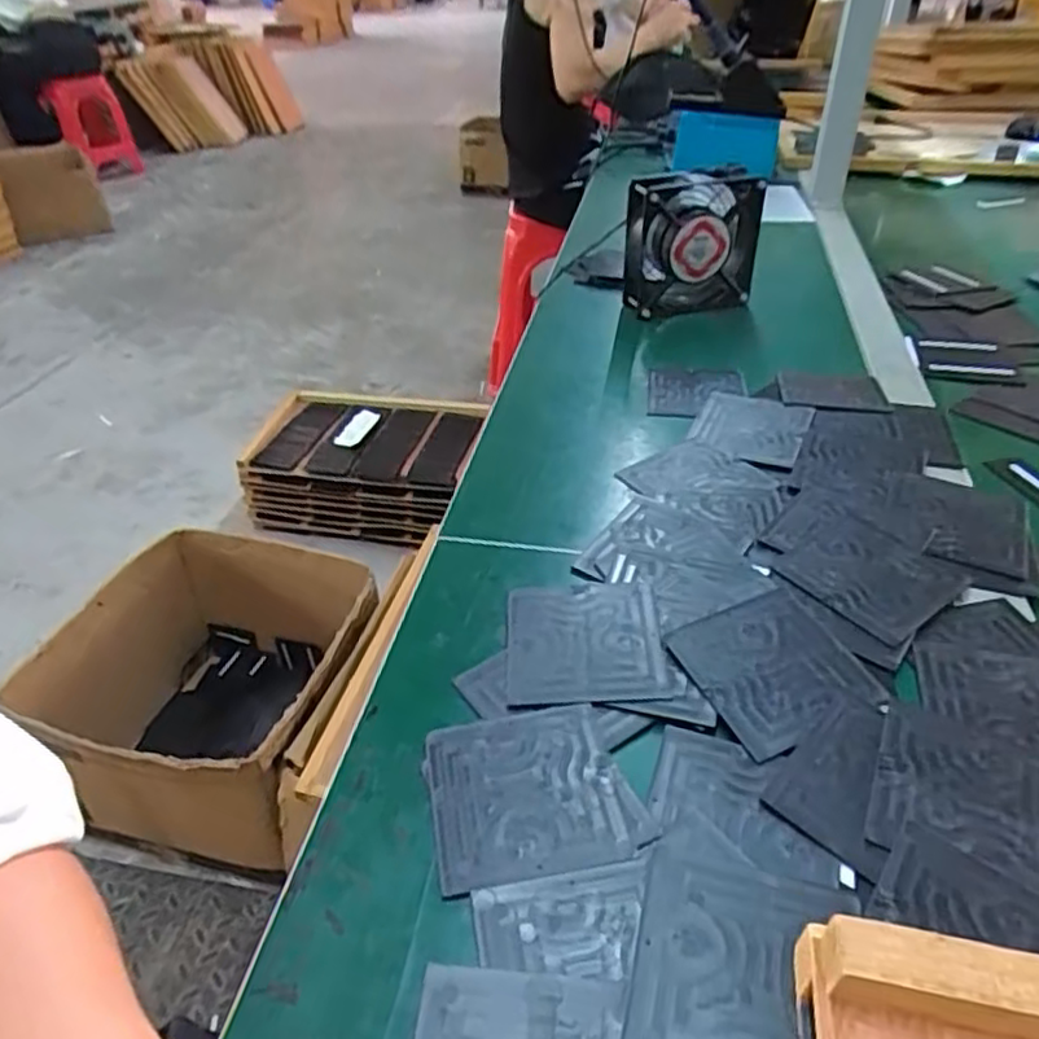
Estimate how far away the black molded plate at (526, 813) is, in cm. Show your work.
Edges: (437, 869), (655, 821)
True size ≈ 9.8 cm
Apparent size = √((655 - 437)² + (869 - 821)²) = 223 px
Focal length ≈ 790 px
Depth = focal length · true size / apparent size = 790 · 9.8 / 223 = 34.7 cm
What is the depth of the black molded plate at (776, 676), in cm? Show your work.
Edges: (666, 637), (888, 695)
True size ≈ 11.4 cm
Apparent size = √((888 - 666)² + (695 - 637)²) = 229 px
Depth = focal length · true size / apparent size = 790 · 11.4 / 229 = 39.3 cm
